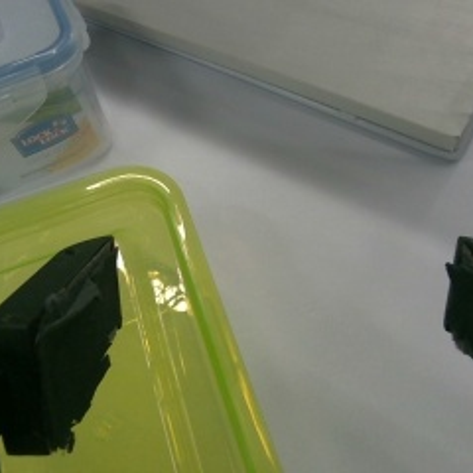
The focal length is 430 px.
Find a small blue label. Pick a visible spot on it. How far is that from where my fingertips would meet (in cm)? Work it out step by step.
Where the fingertips would meet: pixel (279, 261), depth ≈ 11.2 cm
Small blue label: pixel (54, 131), depth ≈ 21.6 cm
Forward = object depth − fingertip depth = 21.6 − 11.2 = 10.4 cm
Right of the fingertips ≈ -10.6 cm
Down from the fingertips ≈ -6.0 cm
Straight-line distance = √(forward² + right² + down²) = √(10.4² + (-10.6)² + (-6.0)²) = 16.0 cm
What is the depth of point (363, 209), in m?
0.205
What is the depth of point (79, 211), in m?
0.213
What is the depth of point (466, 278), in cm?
8.5
